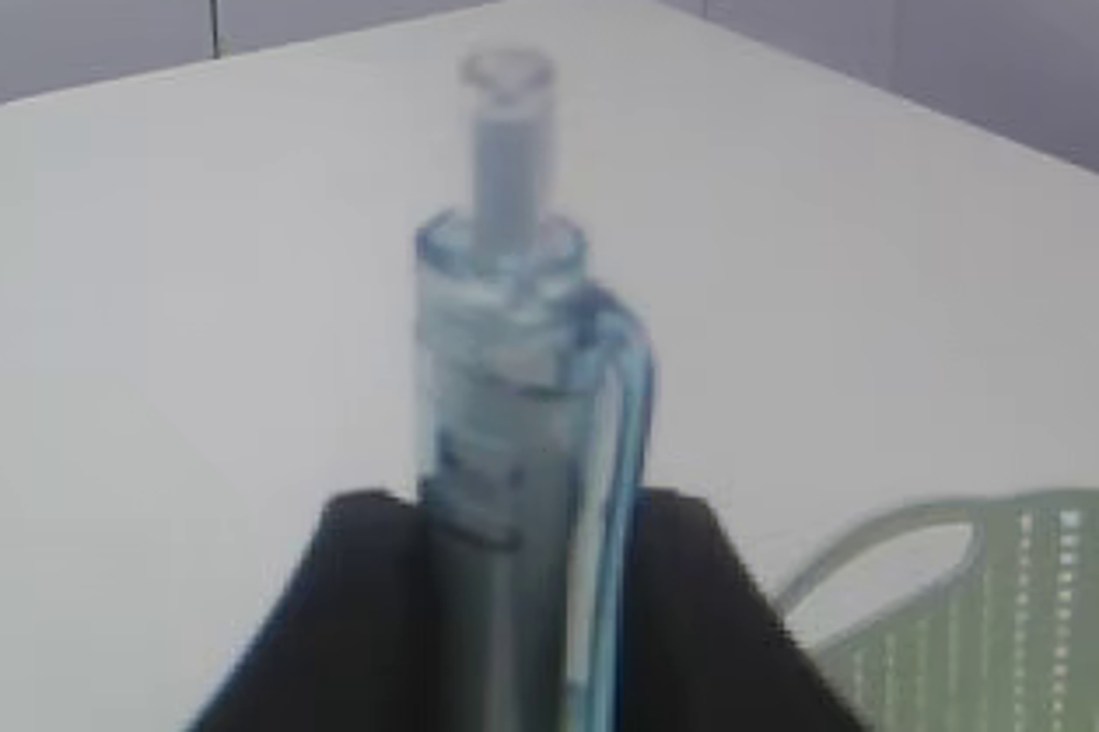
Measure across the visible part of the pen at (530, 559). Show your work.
True size ≈ 1.2 cm
Endpoints: (431, 558), (620, 560)
Apparent size = sqrt((620 - 431)^2 + (560 - 558)^2) = 189 px
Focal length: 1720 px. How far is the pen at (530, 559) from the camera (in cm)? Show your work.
Depth = focal length * true size / apparent size = 1720 * 1.2 / 189 = 10.9 cm
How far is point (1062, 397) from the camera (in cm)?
62.9
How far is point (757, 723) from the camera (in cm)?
8.8
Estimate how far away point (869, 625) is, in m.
0.386
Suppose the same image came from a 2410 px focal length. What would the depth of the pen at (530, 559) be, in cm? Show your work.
Depth = focal length * true size / apparent size = 2410 * 1.2 / 189 = 15.3 cm
